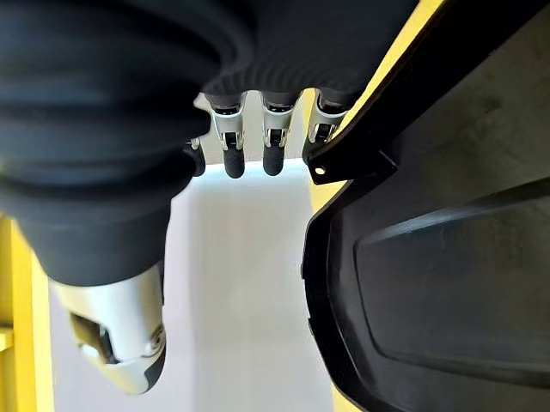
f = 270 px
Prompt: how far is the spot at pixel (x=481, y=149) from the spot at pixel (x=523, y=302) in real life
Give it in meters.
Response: 0.051

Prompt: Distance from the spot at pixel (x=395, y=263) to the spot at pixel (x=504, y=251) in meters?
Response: 0.051

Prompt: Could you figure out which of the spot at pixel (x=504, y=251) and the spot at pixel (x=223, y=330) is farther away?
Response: spot at pixel (x=223, y=330)

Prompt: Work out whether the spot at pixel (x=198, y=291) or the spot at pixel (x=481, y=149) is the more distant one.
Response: spot at pixel (x=198, y=291)

